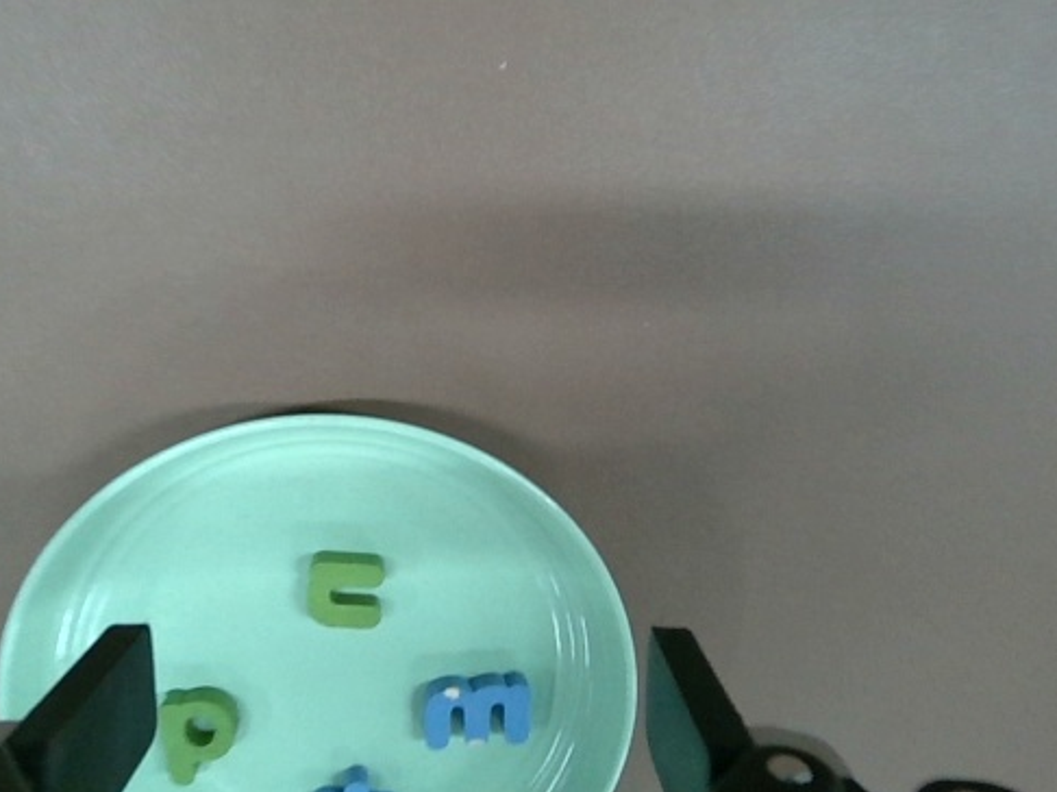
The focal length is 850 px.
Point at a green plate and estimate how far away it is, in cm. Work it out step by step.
Pixel: (196, 542)
Edges: (3, 641), (629, 641)
Size in the image = 629 - 3 = 626 px
Real size ~ 19.2 cm
Depth = focal length * real size / size in the image = 850 * 19.2 / 626 = 26.1 cm
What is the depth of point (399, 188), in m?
0.258
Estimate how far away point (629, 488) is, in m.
0.288
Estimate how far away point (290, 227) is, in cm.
25.7
